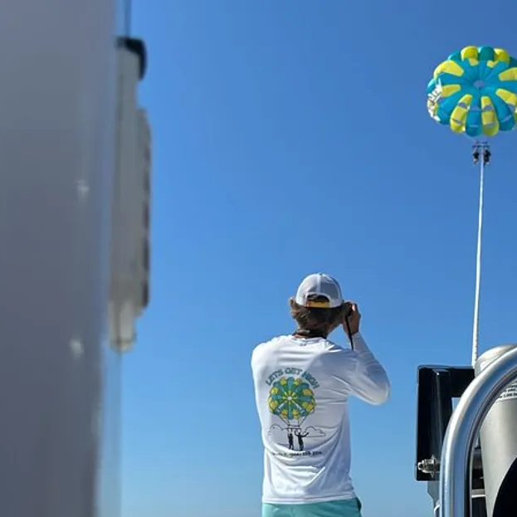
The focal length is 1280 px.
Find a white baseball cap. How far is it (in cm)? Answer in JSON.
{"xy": [319, 290], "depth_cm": 493.3}
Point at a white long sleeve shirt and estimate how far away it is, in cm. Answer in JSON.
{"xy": [310, 413], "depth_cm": 481.5}
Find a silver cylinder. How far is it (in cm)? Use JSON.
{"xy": [509, 424], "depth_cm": 354.0}
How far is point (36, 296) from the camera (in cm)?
214.8
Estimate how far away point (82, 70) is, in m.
2.197
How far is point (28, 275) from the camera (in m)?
2.144
